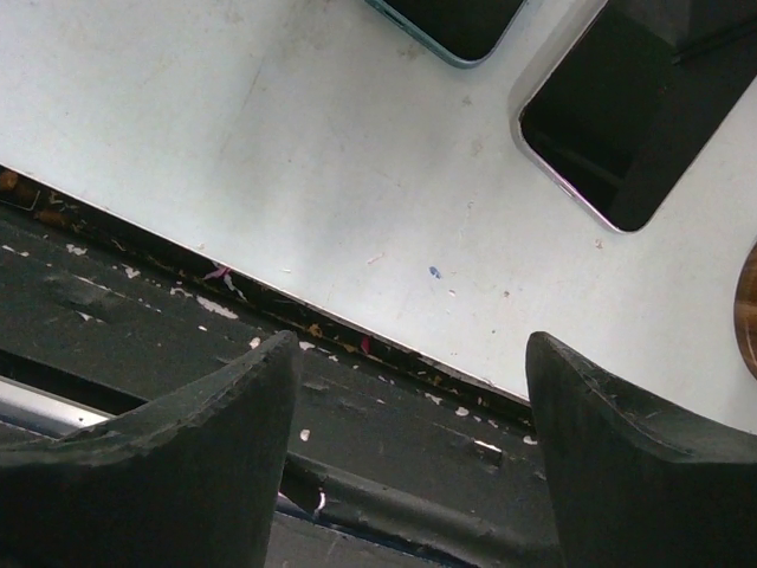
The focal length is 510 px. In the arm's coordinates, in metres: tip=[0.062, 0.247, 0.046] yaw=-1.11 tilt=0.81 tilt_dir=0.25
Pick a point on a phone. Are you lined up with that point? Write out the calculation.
Phone: pixel (457, 26)
Going straight down, the gripper lands at: (389, 320)
Offset right in the picture: about 0.026 m
Offset up in the picture: about 0.107 m
Picture right, in the arm's axes = (cos(yaw), sin(yaw)) = (cos(-1.11), sin(-1.11)) = (0.445, -0.896)
Picture up, in the arm's axes = (-sin(yaw), cos(yaw)) = (0.896, 0.445)
Move = offset right * picture right + offset up * picture up = 0.026 * (0.445, -0.896) + 0.107 * (0.896, 0.445) = (0.107, 0.024) m
Target = tip + move = (0.062, 0.247) + (0.107, 0.024) = (0.169, 0.271) m
Distance to move = sqrt(0.107^2 + 0.024^2) = 0.110 m
Lined up (within 0.02 m)? 0.110 >= 0.02, so no
